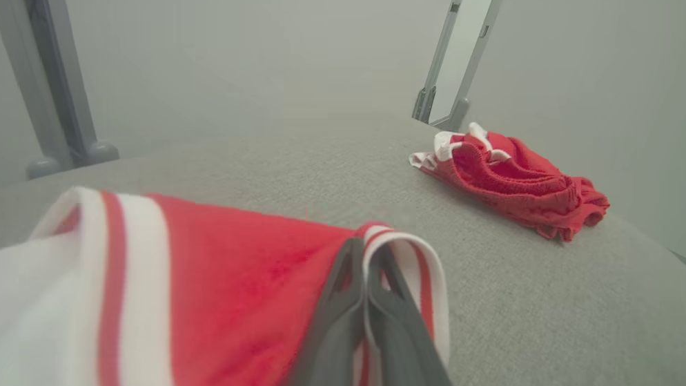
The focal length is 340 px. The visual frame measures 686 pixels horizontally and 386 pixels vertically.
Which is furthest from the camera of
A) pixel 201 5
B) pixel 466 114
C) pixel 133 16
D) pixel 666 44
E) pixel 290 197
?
pixel 466 114

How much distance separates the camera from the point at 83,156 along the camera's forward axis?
0.54 m

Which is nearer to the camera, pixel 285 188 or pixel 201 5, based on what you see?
pixel 285 188

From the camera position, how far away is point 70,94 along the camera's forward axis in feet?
1.61

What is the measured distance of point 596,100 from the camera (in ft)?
2.68

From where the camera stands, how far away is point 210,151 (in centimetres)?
31.3

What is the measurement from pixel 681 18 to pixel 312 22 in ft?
2.58

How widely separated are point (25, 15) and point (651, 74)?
1.12 meters

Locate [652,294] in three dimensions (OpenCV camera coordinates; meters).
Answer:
(0.267, 0.086, 0.256)

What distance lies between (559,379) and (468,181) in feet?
0.57

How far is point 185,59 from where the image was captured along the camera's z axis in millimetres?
577

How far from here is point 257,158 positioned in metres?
0.31

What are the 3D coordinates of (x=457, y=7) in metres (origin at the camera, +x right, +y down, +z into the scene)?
(0.356, -0.573, 1.064)

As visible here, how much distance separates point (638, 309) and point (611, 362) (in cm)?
8.1

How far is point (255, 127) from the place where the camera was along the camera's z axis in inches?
29.59

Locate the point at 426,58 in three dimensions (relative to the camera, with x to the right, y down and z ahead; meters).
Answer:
(0.271, -0.429, 1.099)

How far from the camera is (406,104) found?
45.67 inches

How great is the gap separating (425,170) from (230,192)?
0.619 ft

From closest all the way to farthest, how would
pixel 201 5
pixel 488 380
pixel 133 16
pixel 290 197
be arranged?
pixel 488 380 < pixel 290 197 < pixel 133 16 < pixel 201 5

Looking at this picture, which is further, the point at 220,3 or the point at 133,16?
the point at 220,3

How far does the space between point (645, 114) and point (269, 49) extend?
2.834 ft

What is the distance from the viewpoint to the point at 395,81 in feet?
3.42

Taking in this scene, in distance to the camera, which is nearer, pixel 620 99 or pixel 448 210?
pixel 448 210
